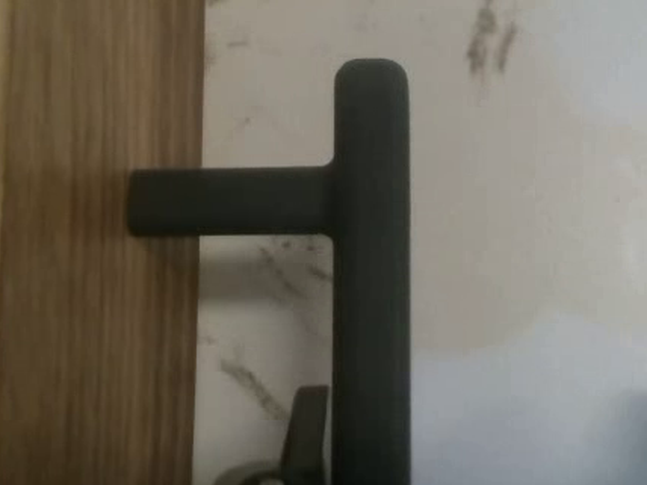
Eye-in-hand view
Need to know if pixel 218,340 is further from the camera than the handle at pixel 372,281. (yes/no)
yes
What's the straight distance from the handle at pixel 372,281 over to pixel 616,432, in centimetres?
10.7 cm
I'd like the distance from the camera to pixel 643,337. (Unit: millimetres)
229 mm
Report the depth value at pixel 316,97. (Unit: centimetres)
25.0 cm
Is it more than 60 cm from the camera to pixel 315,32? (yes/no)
no
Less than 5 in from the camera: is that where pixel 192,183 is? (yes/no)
no
